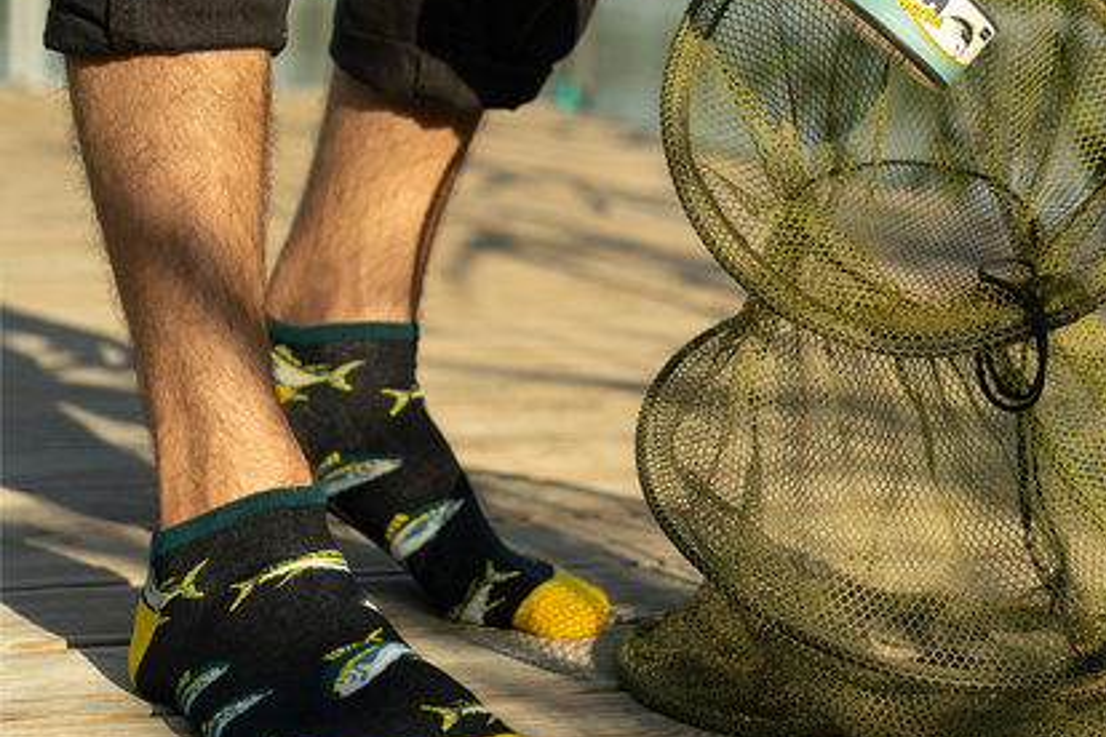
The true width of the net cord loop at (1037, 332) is 0.04 meters.
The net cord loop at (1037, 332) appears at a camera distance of 1.58 meters.
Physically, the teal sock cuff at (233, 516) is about 0.11 meters in length.
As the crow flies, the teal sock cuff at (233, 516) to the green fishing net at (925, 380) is 0.46 meters.
